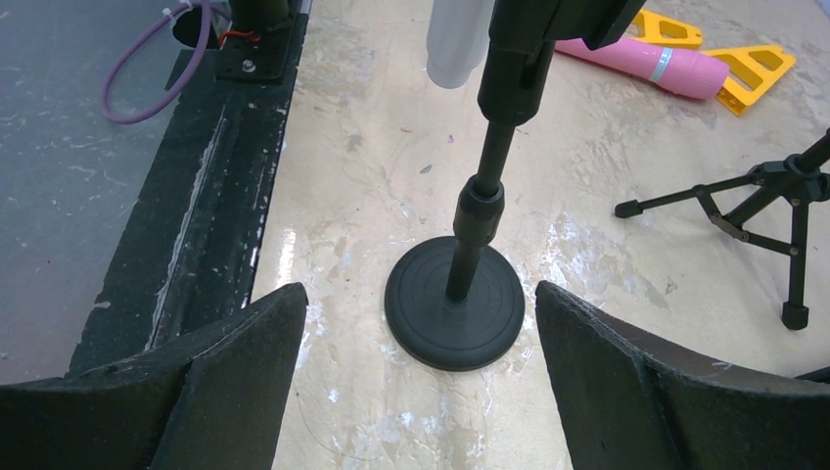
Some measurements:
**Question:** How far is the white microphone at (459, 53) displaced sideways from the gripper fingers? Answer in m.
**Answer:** right 0.019 m

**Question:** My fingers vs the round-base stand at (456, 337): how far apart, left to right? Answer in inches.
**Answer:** right 1.1 in

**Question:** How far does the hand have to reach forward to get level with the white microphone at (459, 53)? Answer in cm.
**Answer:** roughly 11.7 cm

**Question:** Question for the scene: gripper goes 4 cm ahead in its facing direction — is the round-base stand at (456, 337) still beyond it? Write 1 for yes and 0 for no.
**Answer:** 1

